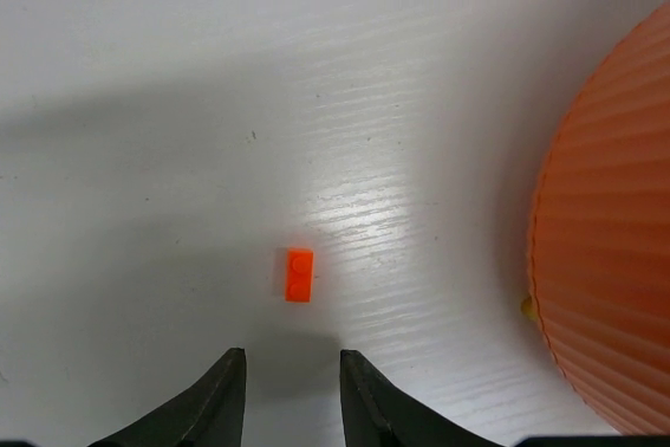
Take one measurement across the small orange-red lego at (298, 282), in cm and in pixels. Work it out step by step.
Actual span ≈ 1.7 cm
Edges: (298, 302), (300, 250)
Apparent span = √((300 − 298)² + (302 − 250)²) = 52 px
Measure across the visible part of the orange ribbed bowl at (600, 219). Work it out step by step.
Actual span ≈ 9.4 cm
Edges: (599, 66), (599, 413)
Apparent span = 413 − 66 = 347 px
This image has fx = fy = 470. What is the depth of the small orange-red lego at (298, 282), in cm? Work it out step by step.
Depth = focal length × actual span / apparent span = 470 × 1.7 / 52 = 15.4 cm
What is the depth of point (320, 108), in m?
0.143
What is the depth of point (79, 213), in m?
0.144
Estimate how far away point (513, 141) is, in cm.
14.9
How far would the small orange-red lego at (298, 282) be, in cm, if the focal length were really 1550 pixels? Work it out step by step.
Depth = focal length × actual span / apparent span = 1550 × 1.7 / 52 = 50.7 cm
